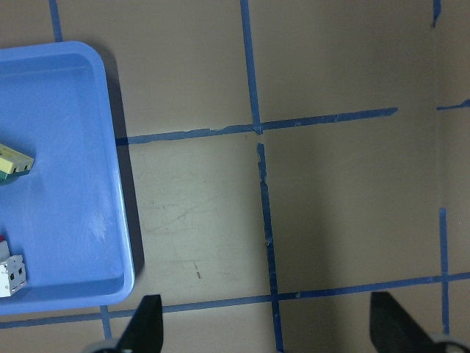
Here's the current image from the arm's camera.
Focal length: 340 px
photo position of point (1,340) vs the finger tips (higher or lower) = Lower.
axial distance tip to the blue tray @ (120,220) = 26.6 cm.
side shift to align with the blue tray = Left by 16.1 cm.
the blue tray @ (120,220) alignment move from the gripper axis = Left by 16.1 cm; down by 2.6 cm.
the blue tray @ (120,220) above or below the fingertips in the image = Above.
